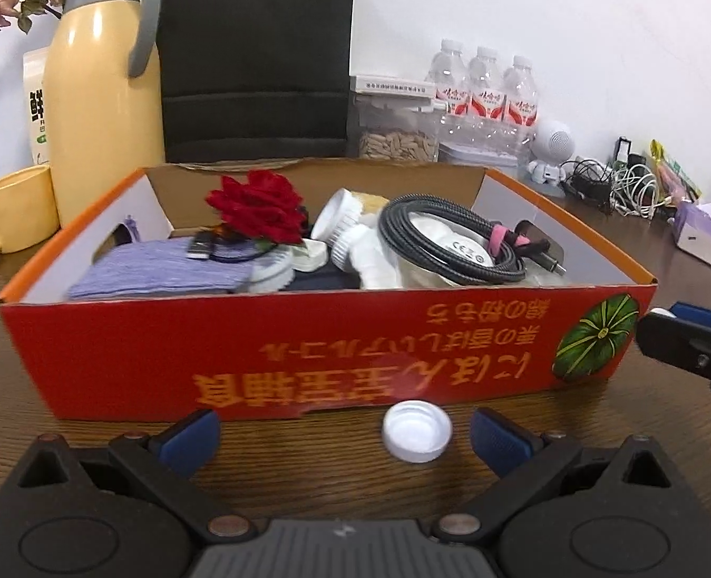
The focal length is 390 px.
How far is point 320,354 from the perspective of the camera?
15.3 cm

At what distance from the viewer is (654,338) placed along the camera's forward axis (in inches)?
5.36

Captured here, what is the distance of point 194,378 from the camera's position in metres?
0.15

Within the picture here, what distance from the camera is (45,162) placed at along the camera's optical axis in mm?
372

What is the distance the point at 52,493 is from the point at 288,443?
118mm

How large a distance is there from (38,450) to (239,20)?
515 millimetres

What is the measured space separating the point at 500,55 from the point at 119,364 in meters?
0.69

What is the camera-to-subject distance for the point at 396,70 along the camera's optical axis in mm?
560

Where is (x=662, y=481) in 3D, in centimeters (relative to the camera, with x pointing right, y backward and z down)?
(7.1, -6.2, 4.2)

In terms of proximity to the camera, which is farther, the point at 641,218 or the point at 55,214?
the point at 641,218

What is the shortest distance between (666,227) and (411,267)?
2.349 feet

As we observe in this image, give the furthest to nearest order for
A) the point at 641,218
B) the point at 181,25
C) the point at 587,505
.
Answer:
the point at 641,218
the point at 181,25
the point at 587,505

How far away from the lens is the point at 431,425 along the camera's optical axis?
0.546 feet

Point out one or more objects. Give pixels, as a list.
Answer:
- coiled grey cable (448, 249)

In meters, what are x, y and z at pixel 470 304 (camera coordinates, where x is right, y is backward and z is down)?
(0.046, -0.152, 0.006)

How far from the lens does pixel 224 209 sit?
0.21 metres

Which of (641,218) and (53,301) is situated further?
(641,218)

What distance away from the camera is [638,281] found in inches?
7.34
